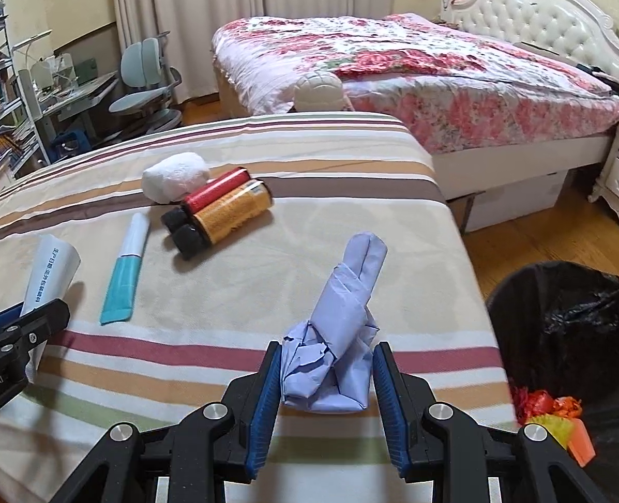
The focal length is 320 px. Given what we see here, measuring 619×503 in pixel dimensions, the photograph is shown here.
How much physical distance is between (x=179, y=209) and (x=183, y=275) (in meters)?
0.050

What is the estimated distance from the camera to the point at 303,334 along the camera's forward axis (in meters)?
0.113

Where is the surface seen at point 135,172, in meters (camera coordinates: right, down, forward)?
(-0.188, -0.087, 0.301)

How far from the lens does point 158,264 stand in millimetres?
193

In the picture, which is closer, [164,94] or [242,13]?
[164,94]

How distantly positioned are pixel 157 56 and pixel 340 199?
92.33 inches

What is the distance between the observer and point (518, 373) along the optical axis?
264 millimetres

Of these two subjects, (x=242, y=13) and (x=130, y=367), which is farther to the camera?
(x=242, y=13)

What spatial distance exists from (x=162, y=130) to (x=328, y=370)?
2318mm

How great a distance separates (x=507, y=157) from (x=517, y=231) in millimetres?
408

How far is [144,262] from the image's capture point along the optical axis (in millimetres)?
196

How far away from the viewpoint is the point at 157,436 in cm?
6.8

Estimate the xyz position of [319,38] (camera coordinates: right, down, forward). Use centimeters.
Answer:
(2.2, -75.2, 94.3)

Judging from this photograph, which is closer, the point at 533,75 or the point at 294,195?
the point at 294,195

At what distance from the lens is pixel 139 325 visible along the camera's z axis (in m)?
0.158

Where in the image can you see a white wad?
(176, 175)

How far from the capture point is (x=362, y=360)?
11.0cm

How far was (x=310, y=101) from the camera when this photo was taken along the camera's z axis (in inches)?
19.77
